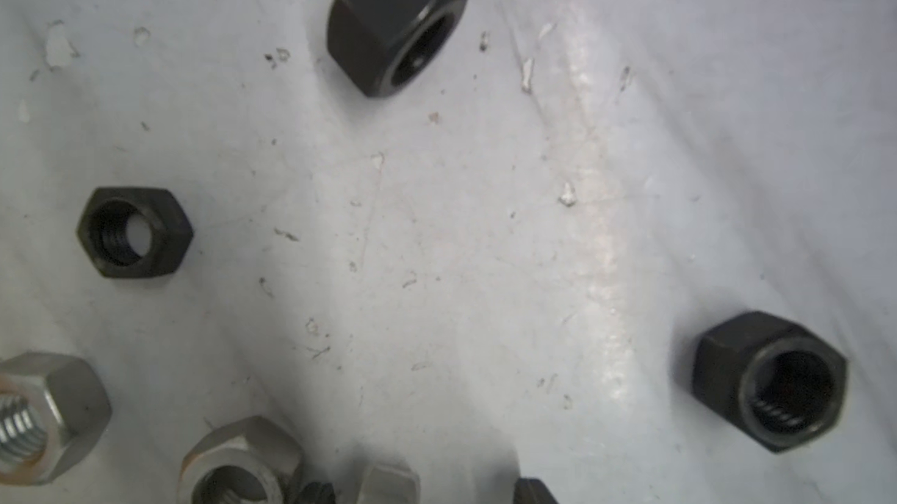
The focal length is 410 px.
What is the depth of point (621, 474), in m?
0.10
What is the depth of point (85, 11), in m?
0.08
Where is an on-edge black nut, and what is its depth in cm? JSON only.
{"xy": [769, 373], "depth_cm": 9.0}
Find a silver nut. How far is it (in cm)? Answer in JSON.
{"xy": [33, 441], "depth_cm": 9.1}
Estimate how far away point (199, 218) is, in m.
0.09
